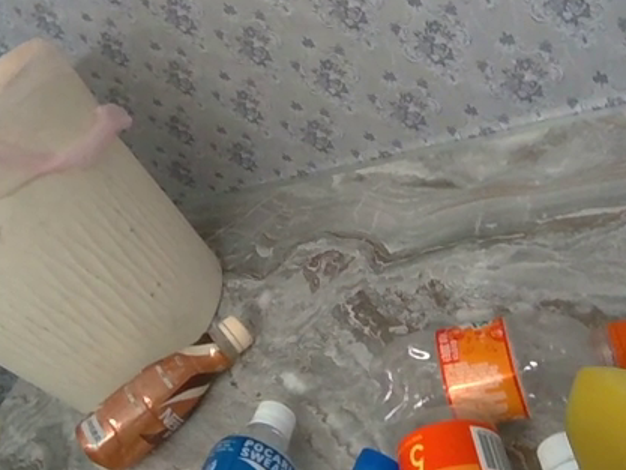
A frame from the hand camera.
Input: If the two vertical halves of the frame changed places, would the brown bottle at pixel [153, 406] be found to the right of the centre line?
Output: yes
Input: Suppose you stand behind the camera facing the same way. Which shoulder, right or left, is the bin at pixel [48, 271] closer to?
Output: left
